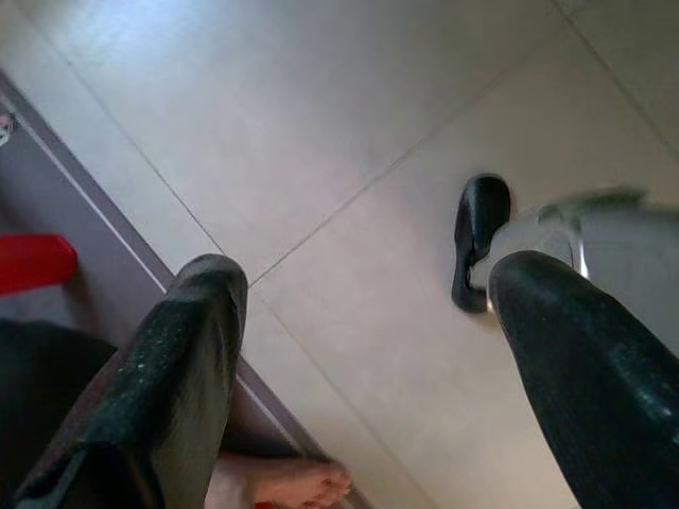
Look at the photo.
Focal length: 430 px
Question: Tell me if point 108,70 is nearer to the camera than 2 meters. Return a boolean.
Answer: true

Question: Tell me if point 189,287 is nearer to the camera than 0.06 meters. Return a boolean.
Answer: false

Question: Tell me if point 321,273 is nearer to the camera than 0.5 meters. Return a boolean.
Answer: false

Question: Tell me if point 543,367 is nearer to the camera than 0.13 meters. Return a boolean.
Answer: true

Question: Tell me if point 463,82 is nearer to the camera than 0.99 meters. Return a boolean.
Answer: true

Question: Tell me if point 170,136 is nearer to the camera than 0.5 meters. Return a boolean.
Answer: false

